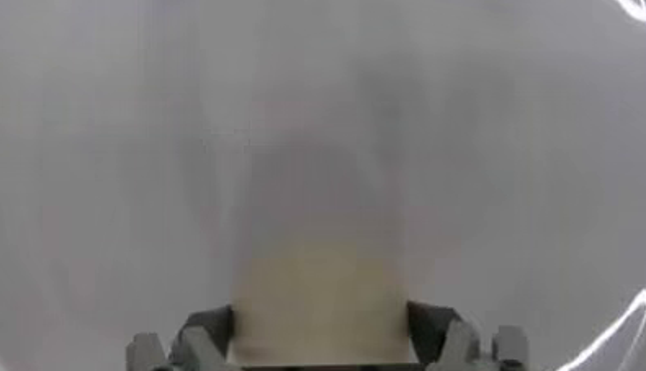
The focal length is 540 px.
**Question:** What is the direct line distance between the point at [319, 84] and the point at [67, 15] (cm)?
**Answer:** Approx. 11.6 centimetres

**Question:** How far from the camera would you say the baozi seen at [321, 293] is (cm)?
**Answer:** Approx. 23.7 centimetres

**Question:** Report the depth value at the point at [269, 198]. I need it in cm.
**Answer:** Approx. 24.7 centimetres

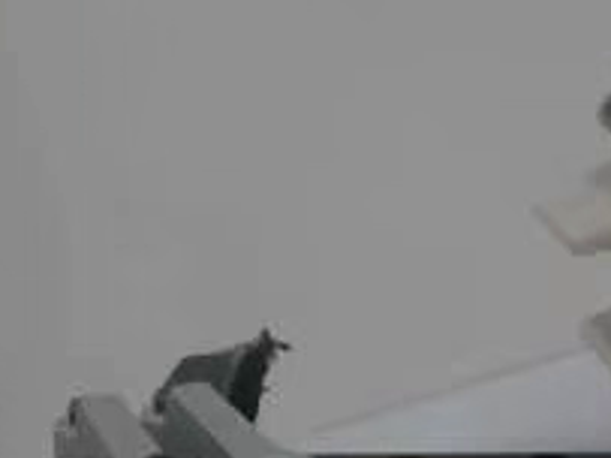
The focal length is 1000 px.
**Question:** What is the direct line distance between the point at [155, 100] and the point at [540, 97] (cm)?
**Answer:** Approx. 26.5 centimetres

**Question:** How far from the camera would you say the point at [164, 218] is (cm)?
**Answer:** Approx. 68.5 centimetres

**Question:** Report the depth value at the point at [540, 97]. I need it in cm.
**Answer:** Approx. 68.5 centimetres

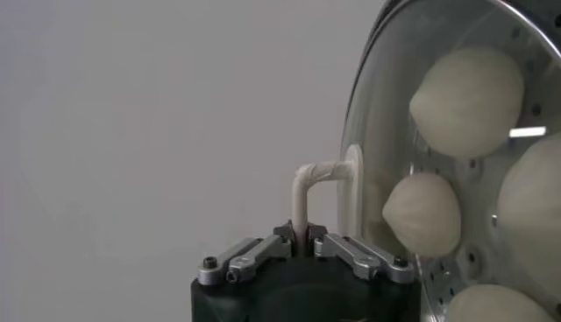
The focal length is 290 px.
**Question:** What is the direct line distance between the point at [36, 33] and the point at [181, 52] (cm)?
**Answer:** Approx. 26.2 centimetres

**Question:** How far from the camera would you say the point at [36, 33] is (cm)?
**Answer:** Approx. 52.2 centimetres

**Question:** Report the depth value at the point at [207, 87]. I need it in cm.
**Answer:** Approx. 52.7 centimetres

